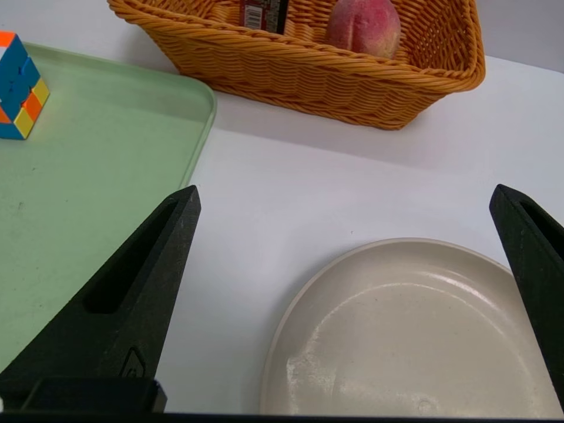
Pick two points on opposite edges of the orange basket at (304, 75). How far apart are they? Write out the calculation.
Actual span ~ 26.4 cm
Edge pixels: (174, 64), (484, 64)
Apparent span = 484 - 174 = 310 px
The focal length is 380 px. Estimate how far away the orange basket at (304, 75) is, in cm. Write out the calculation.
Distance from the camera = focal length * actual span / apparent span = 380 * 26.4 / 310 = 32.4 cm
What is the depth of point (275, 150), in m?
0.340
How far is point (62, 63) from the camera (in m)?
0.351
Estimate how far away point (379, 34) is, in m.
0.334
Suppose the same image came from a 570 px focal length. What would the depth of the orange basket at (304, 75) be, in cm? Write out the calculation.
Distance from the camera = focal length * actual span / apparent span = 570 * 26.4 / 310 = 48.5 cm
